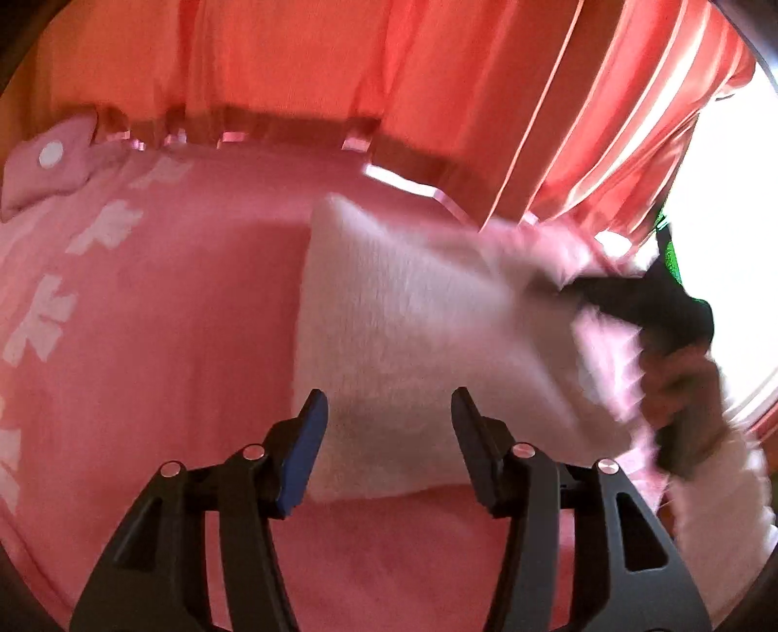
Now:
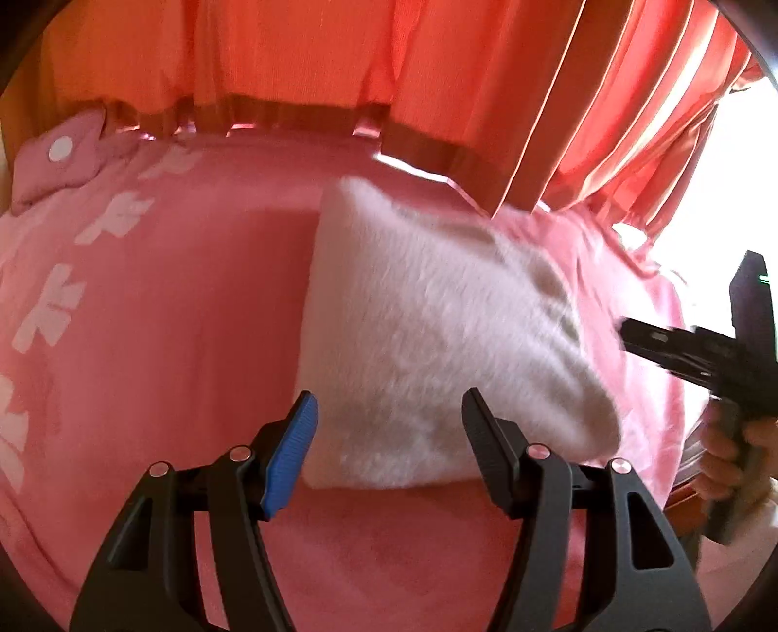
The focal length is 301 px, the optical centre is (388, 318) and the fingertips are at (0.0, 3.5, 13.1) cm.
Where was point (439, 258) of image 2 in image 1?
[425, 270]
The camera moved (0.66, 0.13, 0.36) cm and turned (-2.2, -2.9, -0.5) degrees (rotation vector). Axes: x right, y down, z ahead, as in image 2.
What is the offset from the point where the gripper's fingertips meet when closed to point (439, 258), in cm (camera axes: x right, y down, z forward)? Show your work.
In image 1: (425, 270)
Lens distortion: small
With the camera's turn undone = (425, 270) rotated by (2.2, 2.9, 0.5) degrees = (441, 258)
Disparity in x = 441 - 439 = 2 px, too small to triangulate
Depth ≈ 19.0 cm
Right of the camera = (x - centre x) × depth / focal length = (439 - 388) × 19.0 / 301 = 3.2 cm
Down from the camera = (y - centre y) × depth / focal length = (258 - 318) × 19.0 / 301 = -3.8 cm
From the fingertips = (right, down, depth) - fingertips = (3.2, -3.8, 19.0) - (0.0, 3.5, 13.1) = (3.2, -7.3, 5.9) cm
Would the fingertips close on that exact spot? no
